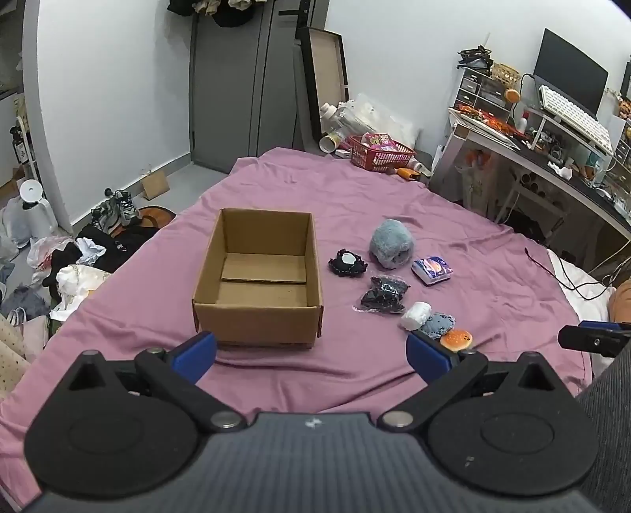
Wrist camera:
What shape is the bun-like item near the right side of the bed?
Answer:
It is round, like a small bun.
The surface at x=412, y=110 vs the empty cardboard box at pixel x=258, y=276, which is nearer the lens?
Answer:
empty cardboard box at pixel x=258, y=276
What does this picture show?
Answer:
A robot's gripper faces a bed with a pink sheet, holding an open cardboard box and several small items, in a cluttered room with a desk and computer.
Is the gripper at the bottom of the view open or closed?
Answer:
The gripper is open.
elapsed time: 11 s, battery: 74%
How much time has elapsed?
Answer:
11 seconds have elapsed.
